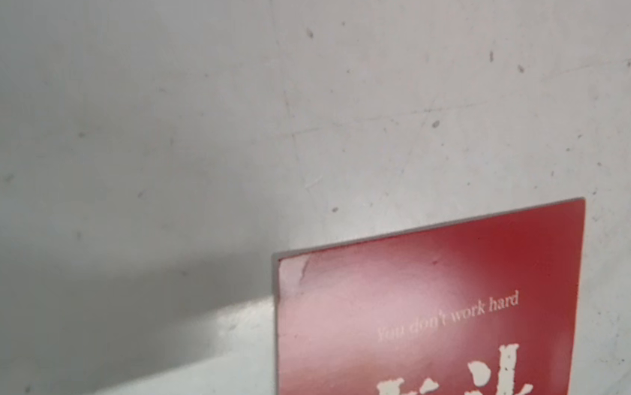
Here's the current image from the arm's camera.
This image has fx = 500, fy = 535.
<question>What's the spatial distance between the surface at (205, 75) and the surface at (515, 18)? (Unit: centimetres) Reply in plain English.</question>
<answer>Somewhere around 7.5 centimeters.</answer>
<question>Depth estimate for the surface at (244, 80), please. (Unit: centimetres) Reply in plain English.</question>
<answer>I'd say 9.7 centimeters.</answer>
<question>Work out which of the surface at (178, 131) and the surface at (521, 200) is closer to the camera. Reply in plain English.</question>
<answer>The surface at (178, 131) is nearer the lens.</answer>
